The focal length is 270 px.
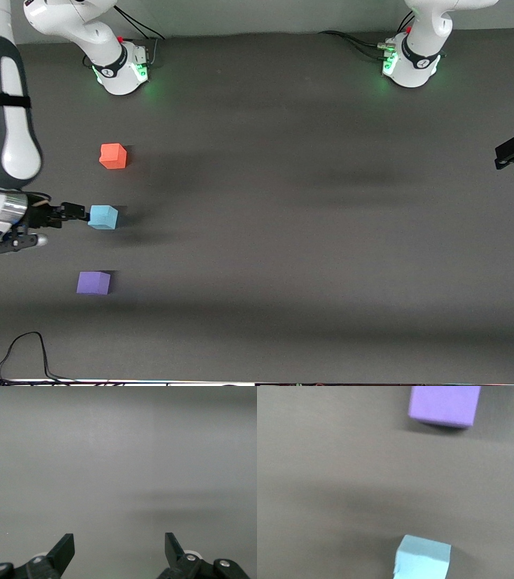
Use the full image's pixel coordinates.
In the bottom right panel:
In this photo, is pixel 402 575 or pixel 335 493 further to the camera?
pixel 335 493

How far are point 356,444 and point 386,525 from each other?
11.1 cm

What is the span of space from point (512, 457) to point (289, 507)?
29.7cm

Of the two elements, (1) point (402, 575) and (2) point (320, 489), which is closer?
(1) point (402, 575)

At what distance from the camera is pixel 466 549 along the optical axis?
33.3 cm

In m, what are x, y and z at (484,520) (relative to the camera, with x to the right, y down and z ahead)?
(0.118, 0.046, 0.324)

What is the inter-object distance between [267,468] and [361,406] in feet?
0.530

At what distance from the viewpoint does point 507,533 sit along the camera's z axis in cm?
32.0

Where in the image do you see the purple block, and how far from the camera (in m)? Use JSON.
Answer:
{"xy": [447, 389], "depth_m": 0.262}

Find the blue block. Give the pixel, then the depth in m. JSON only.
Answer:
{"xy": [419, 574], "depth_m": 0.289}

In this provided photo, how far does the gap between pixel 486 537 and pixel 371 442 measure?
18.3cm

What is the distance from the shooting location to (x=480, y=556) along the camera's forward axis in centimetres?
33.1

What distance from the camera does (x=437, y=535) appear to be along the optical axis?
0.340m

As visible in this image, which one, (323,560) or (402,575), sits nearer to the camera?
(402,575)

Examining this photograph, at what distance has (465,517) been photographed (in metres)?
0.329

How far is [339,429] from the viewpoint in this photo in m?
0.352

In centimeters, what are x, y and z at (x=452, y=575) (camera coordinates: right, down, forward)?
(8.7, 12.0, 34.2)

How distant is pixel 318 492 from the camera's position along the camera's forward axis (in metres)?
0.370

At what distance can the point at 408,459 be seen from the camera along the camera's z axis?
33.6cm
